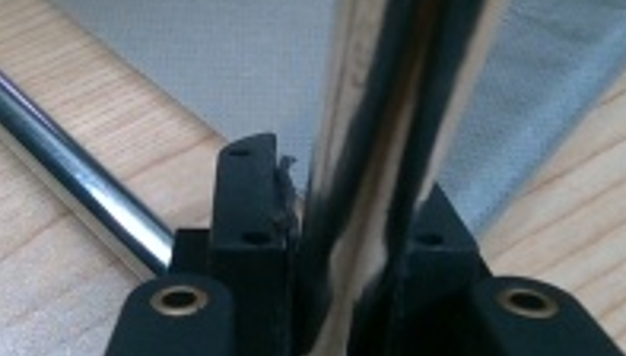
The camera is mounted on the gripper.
Find the depth of point (382,173). Report lengths in inches.
Answer:
2.4 inches
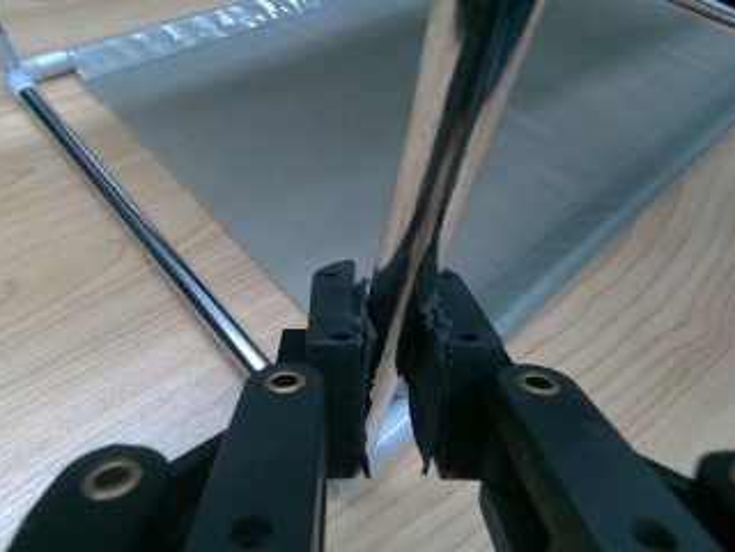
Find the depth of point (148,175). Report lengths in inches.
Answer:
8.7 inches
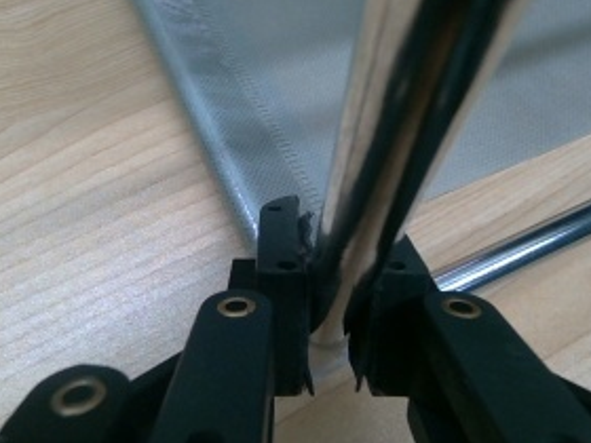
Find the depth of point (199,193). Report lengths in inches.
Answer:
5.4 inches
